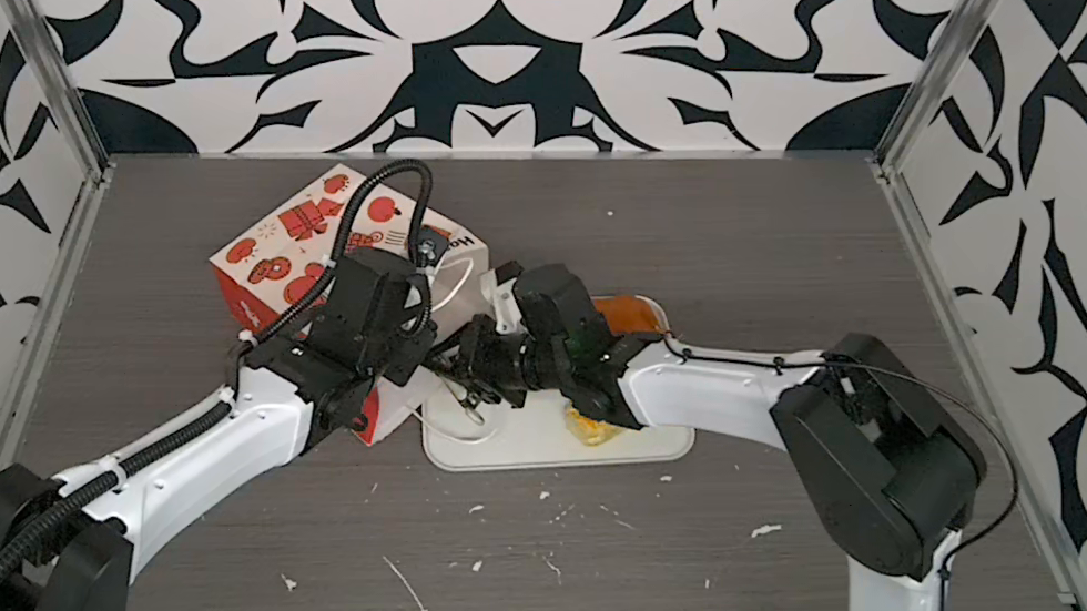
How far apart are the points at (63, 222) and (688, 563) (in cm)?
95.5
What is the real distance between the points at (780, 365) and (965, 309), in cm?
69.3
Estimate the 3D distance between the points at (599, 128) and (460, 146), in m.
0.208
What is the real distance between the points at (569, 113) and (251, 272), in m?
0.527
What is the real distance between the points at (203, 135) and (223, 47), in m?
0.175
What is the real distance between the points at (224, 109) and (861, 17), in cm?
88.0
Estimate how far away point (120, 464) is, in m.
0.476
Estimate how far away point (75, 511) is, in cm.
45.5
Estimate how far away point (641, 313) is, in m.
1.028
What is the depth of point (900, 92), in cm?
118.9
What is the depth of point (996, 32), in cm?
106.1
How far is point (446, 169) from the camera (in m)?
1.277
